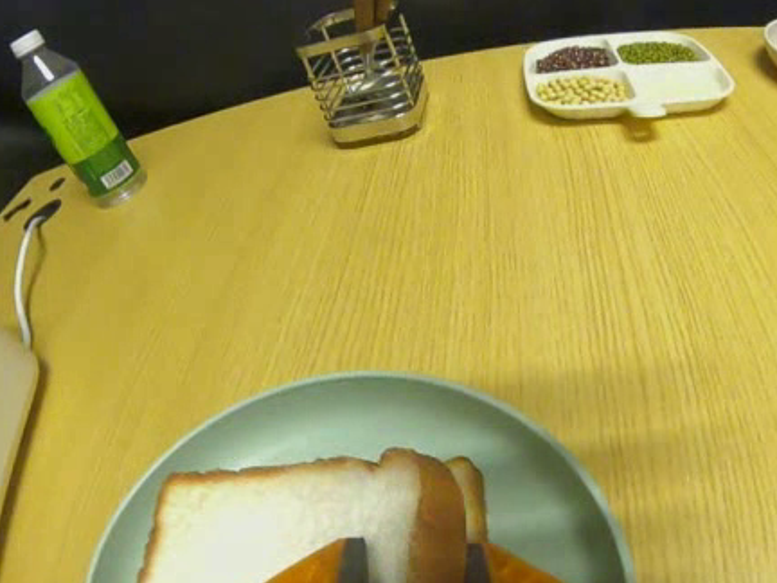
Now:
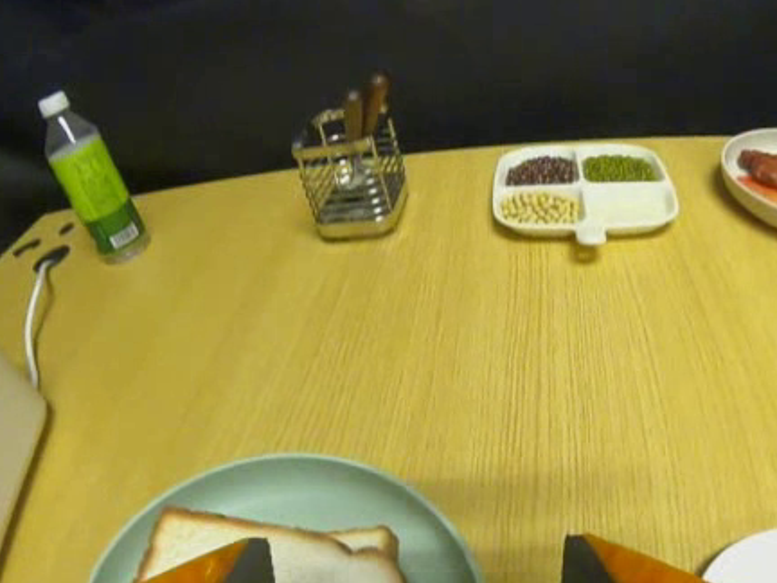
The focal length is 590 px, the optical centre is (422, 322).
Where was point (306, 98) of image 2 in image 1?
[306, 12]
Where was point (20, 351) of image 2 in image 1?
[10, 310]
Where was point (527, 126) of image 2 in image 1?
[548, 26]
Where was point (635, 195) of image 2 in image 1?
[683, 73]
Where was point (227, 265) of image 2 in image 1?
[234, 187]
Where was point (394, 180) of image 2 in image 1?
[413, 79]
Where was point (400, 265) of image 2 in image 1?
[431, 162]
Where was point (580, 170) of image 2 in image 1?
[616, 55]
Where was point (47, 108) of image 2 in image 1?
[20, 48]
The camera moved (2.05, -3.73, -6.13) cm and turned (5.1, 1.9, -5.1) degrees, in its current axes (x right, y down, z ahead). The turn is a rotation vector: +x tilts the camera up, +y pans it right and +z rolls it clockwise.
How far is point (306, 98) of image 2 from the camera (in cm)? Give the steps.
In image 1: (306, 12)
Lens distortion: too large to triangulate
Estimated depth ≈ 63.5 cm
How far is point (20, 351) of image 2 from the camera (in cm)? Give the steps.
In image 1: (10, 310)
Lens distortion: too large to triangulate
Estimated depth ≈ 44.2 cm
